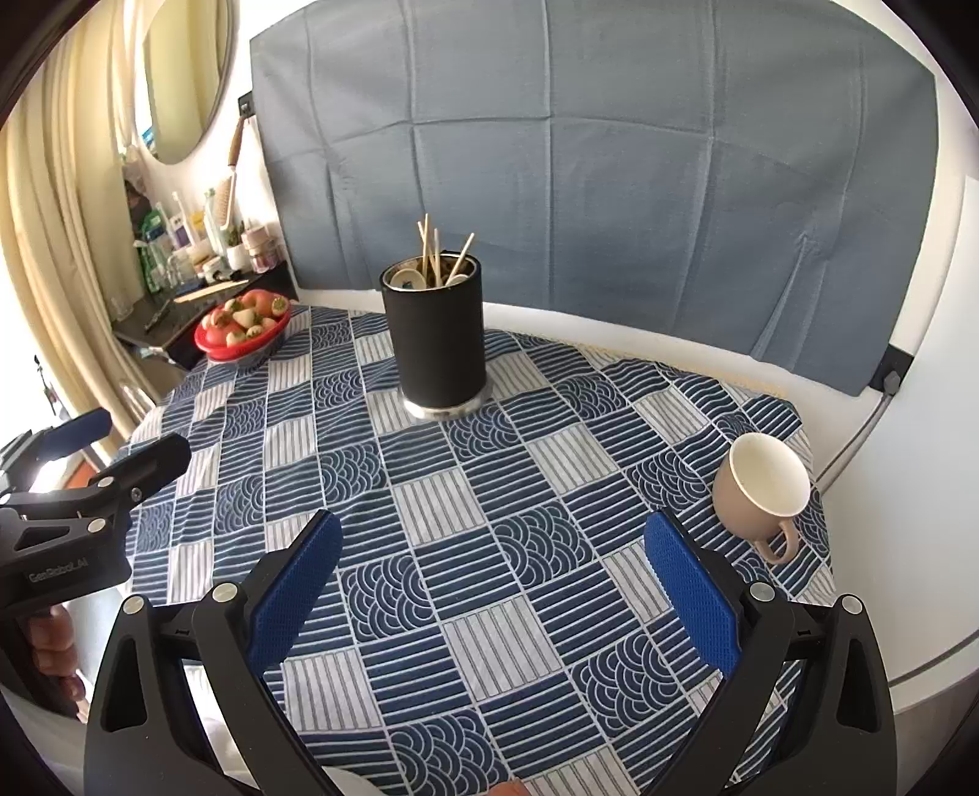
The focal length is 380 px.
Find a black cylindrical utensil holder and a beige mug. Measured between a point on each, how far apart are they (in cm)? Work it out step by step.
Black cylindrical utensil holder: at (436, 327), depth ≈ 36.4 cm
Beige mug: at (763, 482), depth ≈ 30.4 cm
Gap across the image ≈ 36.6 cm
Depth gap = 36.4 - 30.4 = 6.0 cm
Distance = √(gap across the image² + depth gap²) = √(36.6² + 6.0²) = 37.1 cm
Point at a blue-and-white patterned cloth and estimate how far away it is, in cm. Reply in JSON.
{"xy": [494, 631], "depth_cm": 26.4}
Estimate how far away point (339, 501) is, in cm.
35.9
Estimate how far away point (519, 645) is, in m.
0.255
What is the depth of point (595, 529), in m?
0.326
